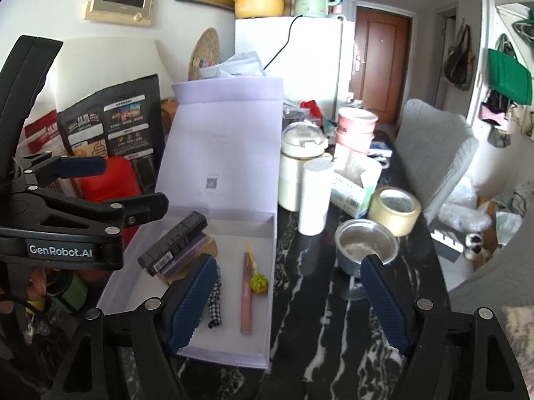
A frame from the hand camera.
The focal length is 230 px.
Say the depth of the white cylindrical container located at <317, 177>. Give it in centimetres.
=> The camera is 33.8 centimetres from the white cylindrical container located at <317, 177>.
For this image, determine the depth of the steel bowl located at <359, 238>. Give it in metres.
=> Looks like 0.367 metres.
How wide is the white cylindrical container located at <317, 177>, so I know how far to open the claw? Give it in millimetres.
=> Best guess: 46 millimetres.
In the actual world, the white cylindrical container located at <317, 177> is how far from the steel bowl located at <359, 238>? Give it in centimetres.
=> Just about 12.8 centimetres.
